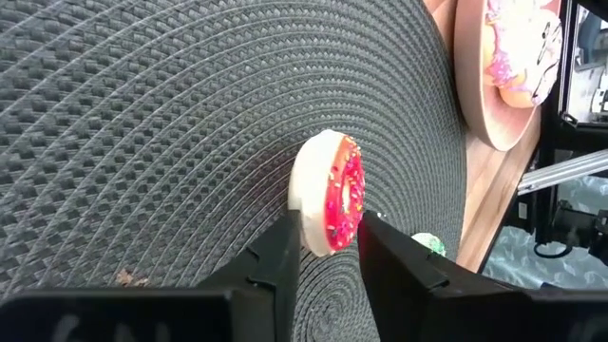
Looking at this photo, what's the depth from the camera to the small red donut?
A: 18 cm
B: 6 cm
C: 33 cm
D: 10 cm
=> D
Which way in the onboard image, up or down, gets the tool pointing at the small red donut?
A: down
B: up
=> B
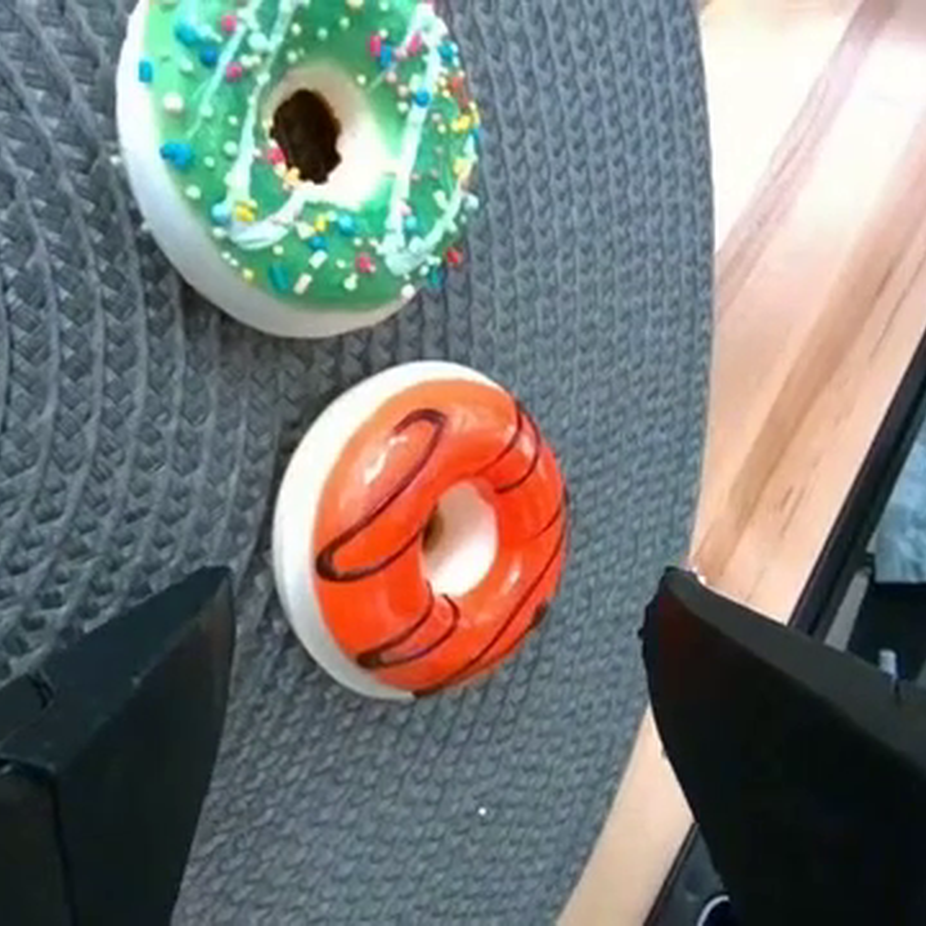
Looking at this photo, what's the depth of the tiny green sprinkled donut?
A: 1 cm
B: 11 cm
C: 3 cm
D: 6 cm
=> B
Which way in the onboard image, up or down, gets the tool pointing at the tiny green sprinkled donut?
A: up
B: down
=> A
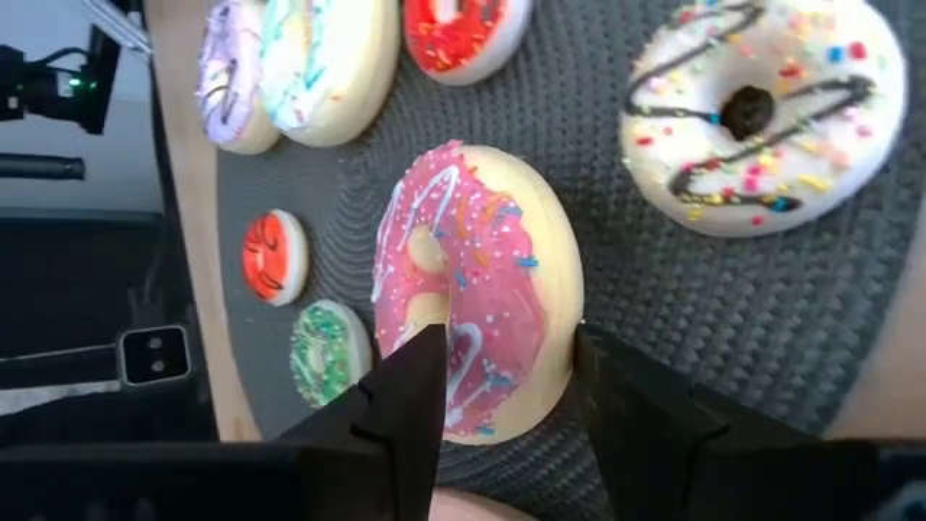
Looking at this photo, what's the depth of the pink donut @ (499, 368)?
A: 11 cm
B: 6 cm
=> A
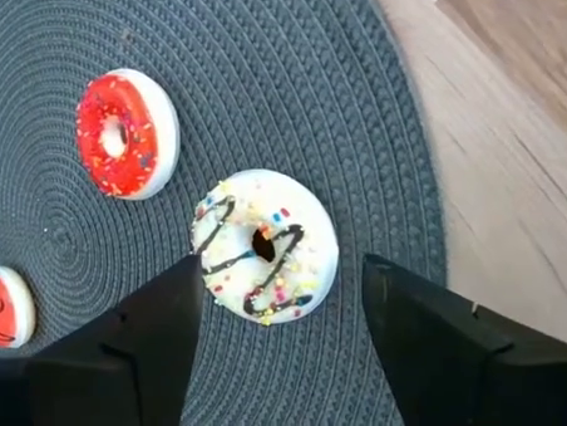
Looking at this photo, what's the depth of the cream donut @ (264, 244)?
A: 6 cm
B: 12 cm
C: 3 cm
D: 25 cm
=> B
